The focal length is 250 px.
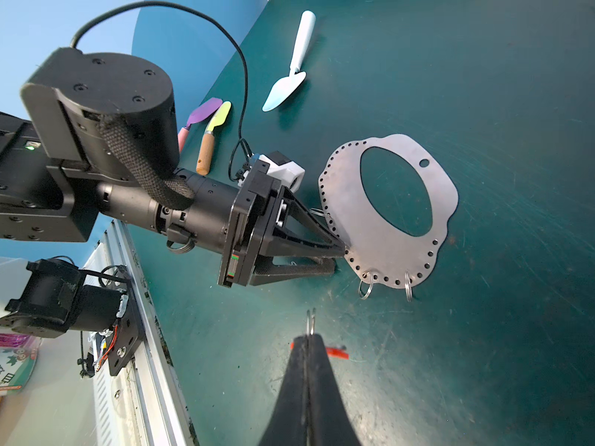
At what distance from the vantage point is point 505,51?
222mm

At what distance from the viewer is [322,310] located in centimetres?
24.1

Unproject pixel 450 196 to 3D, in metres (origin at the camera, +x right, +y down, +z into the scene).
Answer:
(0.131, -0.022, 0.208)

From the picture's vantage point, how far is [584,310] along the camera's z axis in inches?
5.69

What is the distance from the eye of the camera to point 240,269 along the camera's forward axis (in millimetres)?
205

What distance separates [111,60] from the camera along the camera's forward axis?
0.144 meters

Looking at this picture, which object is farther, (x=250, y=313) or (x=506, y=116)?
(x=250, y=313)

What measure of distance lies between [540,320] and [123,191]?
29.5 cm

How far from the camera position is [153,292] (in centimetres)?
42.9

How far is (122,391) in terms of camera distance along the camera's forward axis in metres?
0.368

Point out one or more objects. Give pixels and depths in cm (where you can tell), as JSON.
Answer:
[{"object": "keys", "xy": [338, 352], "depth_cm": 21.9}, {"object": "wire ring", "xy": [365, 287]}]

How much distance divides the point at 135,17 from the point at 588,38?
75.4 centimetres

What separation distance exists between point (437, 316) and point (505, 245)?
67 millimetres

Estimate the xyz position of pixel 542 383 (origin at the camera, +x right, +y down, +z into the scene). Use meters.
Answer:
(0.141, 0.086, 0.146)

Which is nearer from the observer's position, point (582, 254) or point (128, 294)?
point (582, 254)

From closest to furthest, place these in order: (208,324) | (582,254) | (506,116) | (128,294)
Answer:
(582,254) → (506,116) → (208,324) → (128,294)

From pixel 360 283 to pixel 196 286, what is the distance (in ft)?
0.805

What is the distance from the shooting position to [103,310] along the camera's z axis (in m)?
0.413
